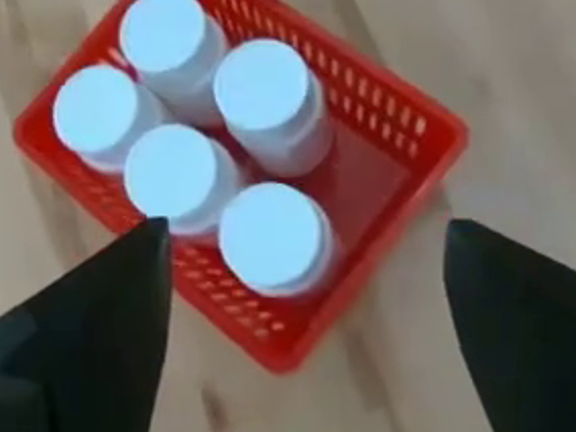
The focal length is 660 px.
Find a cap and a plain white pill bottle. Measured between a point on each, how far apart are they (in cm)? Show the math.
Cap: pixel (184, 174), depth ≈ 23.7 cm
Plain white pill bottle: pixel (169, 35), depth ≈ 25.5 cm
Difference across the image ≈ 5.3 cm
Depth difference = 25.5 - 23.7 = 1.8 cm
Total distance = sqrt(difference across the image^2 + depth difference^2) = sqrt(5.3^2 + 1.8^2) = 5.6 cm
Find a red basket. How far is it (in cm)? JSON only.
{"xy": [399, 137], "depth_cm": 27.5}
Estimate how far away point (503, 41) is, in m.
0.301
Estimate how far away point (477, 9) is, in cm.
30.8
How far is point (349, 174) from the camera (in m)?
0.297
